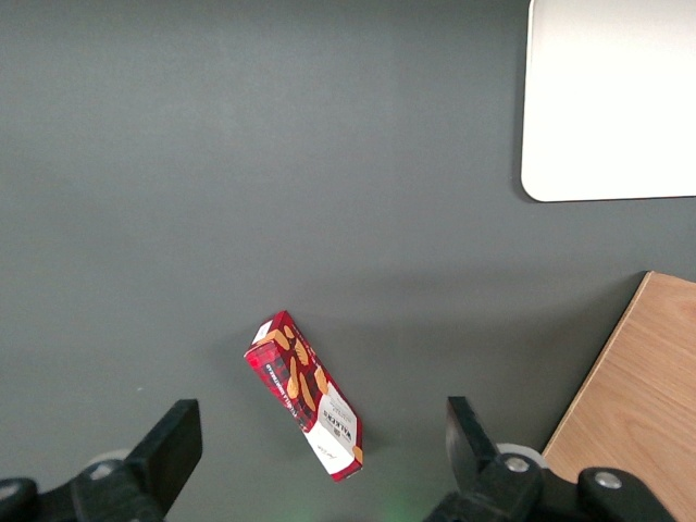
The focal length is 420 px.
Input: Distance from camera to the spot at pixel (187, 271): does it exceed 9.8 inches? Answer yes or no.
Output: yes
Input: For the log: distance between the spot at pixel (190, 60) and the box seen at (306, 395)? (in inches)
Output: 17.4
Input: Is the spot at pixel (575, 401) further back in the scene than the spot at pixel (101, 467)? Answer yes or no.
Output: yes
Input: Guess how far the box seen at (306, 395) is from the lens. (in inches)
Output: 21.3
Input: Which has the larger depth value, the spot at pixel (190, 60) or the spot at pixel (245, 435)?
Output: spot at pixel (245, 435)
